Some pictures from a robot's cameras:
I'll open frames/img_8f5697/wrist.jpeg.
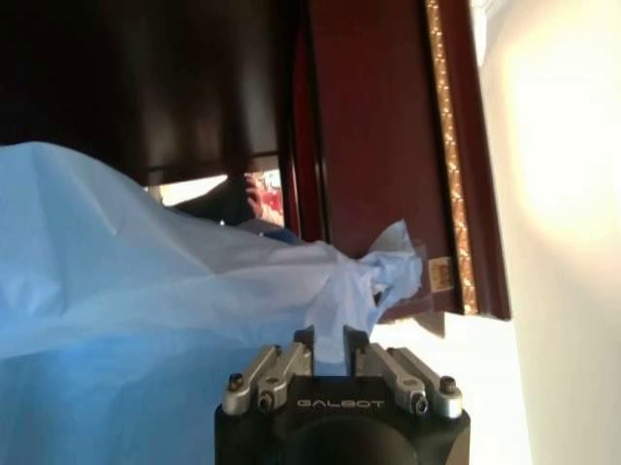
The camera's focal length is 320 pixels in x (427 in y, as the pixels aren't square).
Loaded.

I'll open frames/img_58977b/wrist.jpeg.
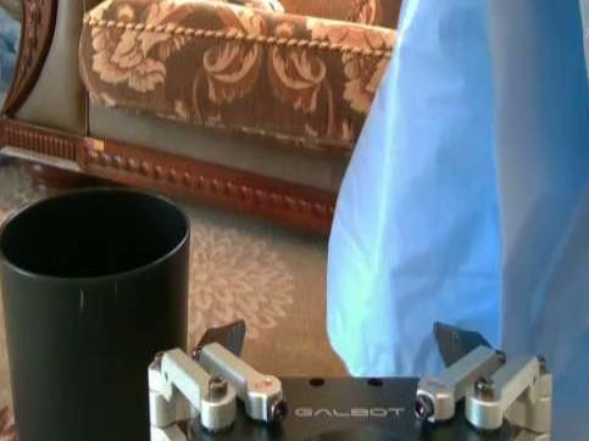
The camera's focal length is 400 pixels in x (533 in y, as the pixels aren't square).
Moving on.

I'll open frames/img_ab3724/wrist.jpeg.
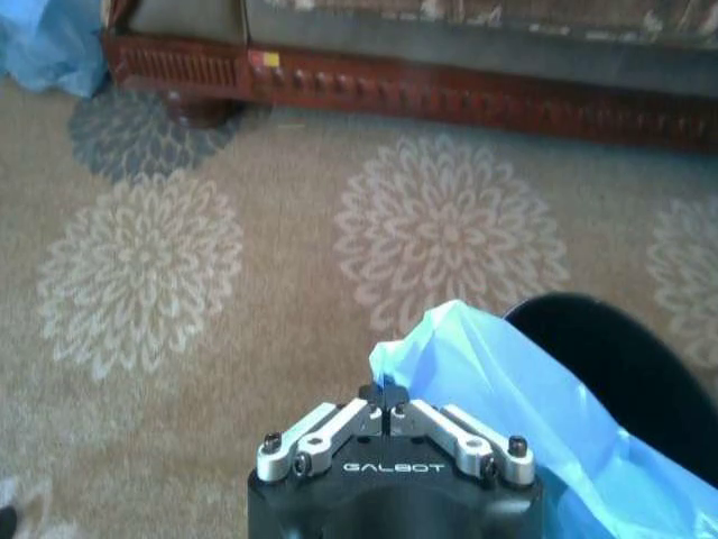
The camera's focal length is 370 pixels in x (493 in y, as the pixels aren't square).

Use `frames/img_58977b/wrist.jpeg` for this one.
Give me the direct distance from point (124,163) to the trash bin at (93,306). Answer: Around 72.2 centimetres.
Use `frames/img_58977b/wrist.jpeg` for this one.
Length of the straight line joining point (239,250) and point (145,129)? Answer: Roughly 34.4 centimetres in a straight line.
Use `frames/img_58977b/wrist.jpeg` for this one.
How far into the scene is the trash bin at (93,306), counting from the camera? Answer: Maybe 43.8 centimetres.
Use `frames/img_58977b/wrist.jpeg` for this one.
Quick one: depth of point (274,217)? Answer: Point (274,217) sits about 105.5 centimetres away.
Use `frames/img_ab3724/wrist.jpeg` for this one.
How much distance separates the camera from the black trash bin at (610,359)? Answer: About 36.0 centimetres.
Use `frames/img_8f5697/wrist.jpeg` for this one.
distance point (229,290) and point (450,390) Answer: I get 16.1 centimetres.
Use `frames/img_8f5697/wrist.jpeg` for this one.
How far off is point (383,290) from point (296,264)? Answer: Close to 9.1 centimetres.
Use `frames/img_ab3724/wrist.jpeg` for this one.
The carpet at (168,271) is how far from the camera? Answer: Estimated at 62.4 centimetres.
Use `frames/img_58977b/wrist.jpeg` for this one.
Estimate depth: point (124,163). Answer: Point (124,163) sits about 109.3 centimetres away.
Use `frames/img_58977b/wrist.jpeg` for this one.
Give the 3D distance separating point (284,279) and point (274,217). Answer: Estimated: 12.9 centimetres.
